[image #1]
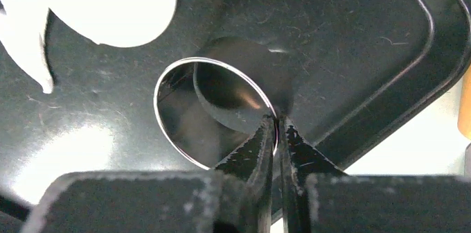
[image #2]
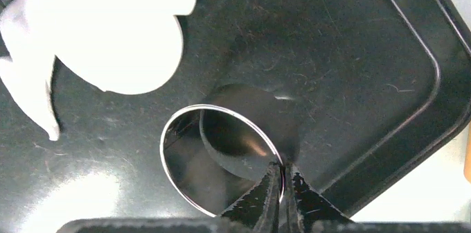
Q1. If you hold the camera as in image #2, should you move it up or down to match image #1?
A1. down

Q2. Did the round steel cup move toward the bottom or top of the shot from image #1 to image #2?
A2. bottom

